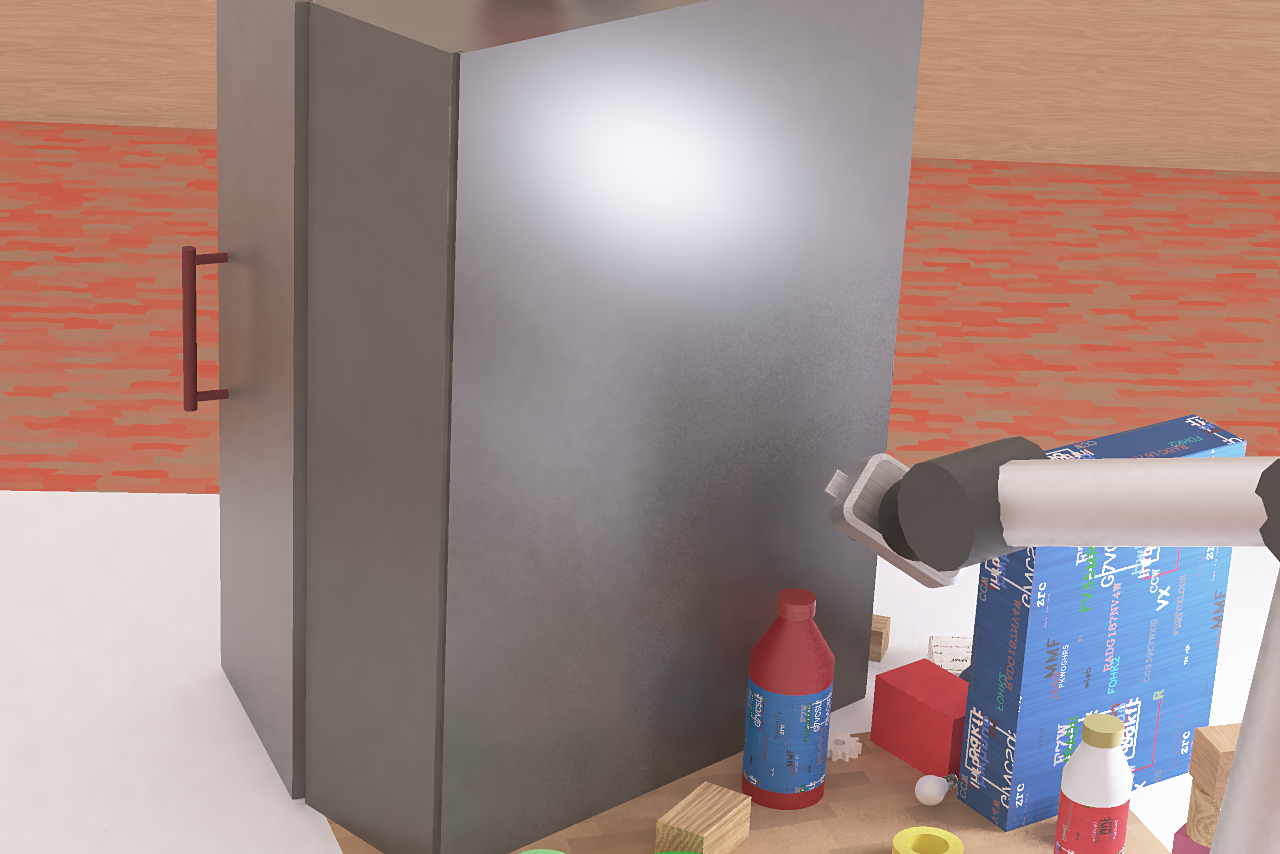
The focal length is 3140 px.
(1) Where along the depth axis is the bulb located at (934, 788), counting from the camera? Give it in feet.
Solution: 8.0
(2) What depth would a depth sensor at the camera report for the surface at (773, 806)? Give it in feet.
Solution: 8.0
(3) Which is farther from the spot the photo was taken from, the surface at (1266, 525) or the surface at (648, 347)?
Solution: surface at (648, 347)
(4) What's the distance to the box located at (921, 716) from the camera position? Give it in feet.
Solution: 8.2
(5) Estimate how far from the lens the bottle located at (1095, 791) is. Give it in feet.
Solution: 7.6
(6) in the picture how much farther away the surface at (1025, 136) is than the surface at (729, 701)
Give it in feet.
Solution: 11.4
(7) How far is the surface at (771, 614) from me, looking through this camera? Give it in feet.
Solution: 8.2
(8) What distance is the surface at (556, 747) from the camera at? Give it in feet.
Solution: 7.8
